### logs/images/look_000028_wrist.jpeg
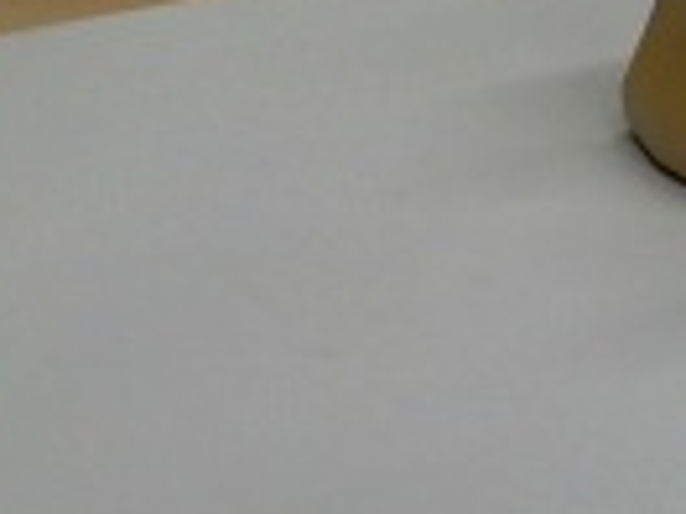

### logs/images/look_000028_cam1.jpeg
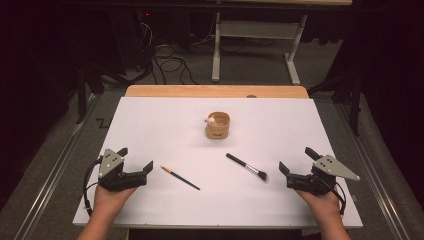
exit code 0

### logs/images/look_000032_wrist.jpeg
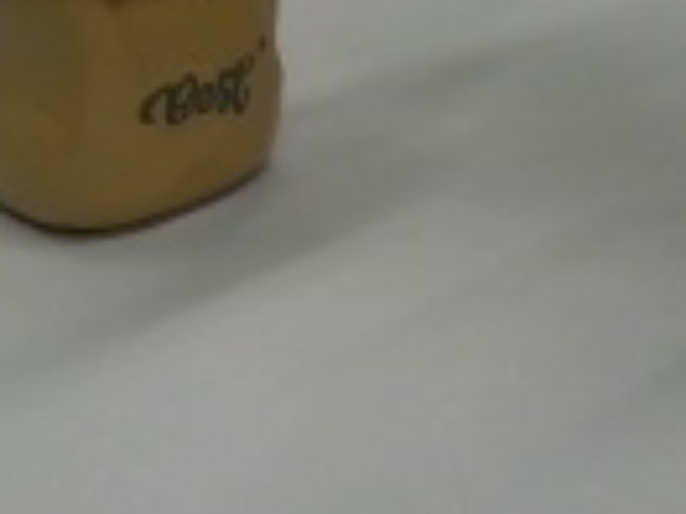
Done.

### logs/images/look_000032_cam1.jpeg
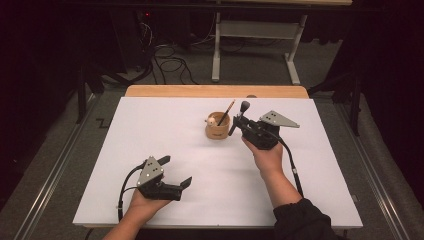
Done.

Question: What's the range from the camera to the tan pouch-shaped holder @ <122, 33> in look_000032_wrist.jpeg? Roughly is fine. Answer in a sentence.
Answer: The tan pouch-shaped holder @ <122, 33> in look_000032_wrist.jpeg is at a depth of 25 centimetres.

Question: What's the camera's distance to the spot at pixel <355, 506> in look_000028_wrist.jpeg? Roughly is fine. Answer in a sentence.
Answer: The camera is separated from the spot at pixel <355, 506> in look_000028_wrist.jpeg by 22 centimetres.

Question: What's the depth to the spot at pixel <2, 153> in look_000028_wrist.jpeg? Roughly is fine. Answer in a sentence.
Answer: The spot at pixel <2, 153> in look_000028_wrist.jpeg has a depth from the camera of 34 centimetres.

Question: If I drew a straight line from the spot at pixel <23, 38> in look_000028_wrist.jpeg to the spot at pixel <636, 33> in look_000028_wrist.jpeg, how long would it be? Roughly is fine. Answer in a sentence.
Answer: The spot at pixel <23, 38> in look_000028_wrist.jpeg and the spot at pixel <636, 33> in look_000028_wrist.jpeg are 22 centimetres apart.

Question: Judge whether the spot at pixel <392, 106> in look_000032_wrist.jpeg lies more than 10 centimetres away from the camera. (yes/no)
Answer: Yes.

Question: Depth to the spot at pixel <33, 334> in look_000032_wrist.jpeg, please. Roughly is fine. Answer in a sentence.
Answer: From the lens, the spot at pixel <33, 334> in look_000032_wrist.jpeg is about 24 centimetres away.

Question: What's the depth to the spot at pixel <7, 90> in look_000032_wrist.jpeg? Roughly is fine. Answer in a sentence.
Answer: Relative to the camera, the spot at pixel <7, 90> in look_000032_wrist.jpeg sits at a depth of 26 centimetres.

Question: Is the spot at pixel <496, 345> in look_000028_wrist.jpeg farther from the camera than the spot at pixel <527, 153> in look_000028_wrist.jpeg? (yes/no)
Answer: No.

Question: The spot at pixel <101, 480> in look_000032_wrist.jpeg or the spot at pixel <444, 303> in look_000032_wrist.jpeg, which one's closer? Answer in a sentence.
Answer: Of the spot at pixel <101, 480> in look_000032_wrist.jpeg and the spot at pixel <444, 303> in look_000032_wrist.jpeg, the one nearer the lens is the spot at pixel <101, 480> in look_000032_wrist.jpeg.

